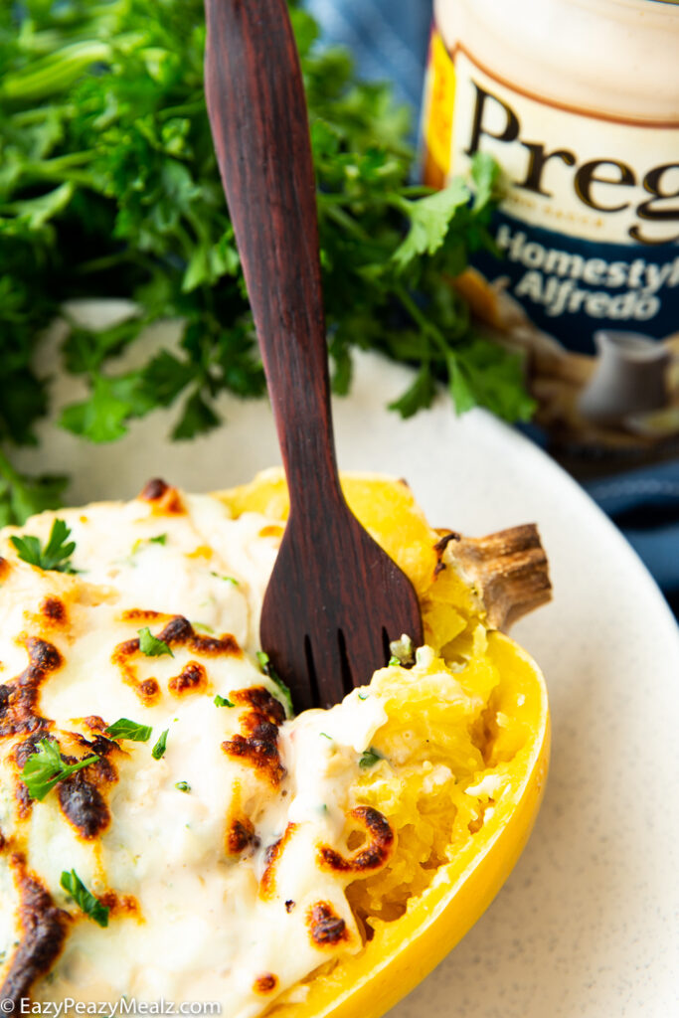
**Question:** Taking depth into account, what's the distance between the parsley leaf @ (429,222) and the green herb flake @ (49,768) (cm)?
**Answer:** 19.6 cm

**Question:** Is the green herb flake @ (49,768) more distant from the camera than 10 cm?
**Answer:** Yep

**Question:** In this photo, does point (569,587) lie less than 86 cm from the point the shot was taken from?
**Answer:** Yep

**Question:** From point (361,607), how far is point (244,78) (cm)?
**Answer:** 13.1 cm

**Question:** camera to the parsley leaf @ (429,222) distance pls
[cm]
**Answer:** 43.9 cm

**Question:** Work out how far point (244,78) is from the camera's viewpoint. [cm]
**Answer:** 36.9 cm

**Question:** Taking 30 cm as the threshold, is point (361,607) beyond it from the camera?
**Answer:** Yep

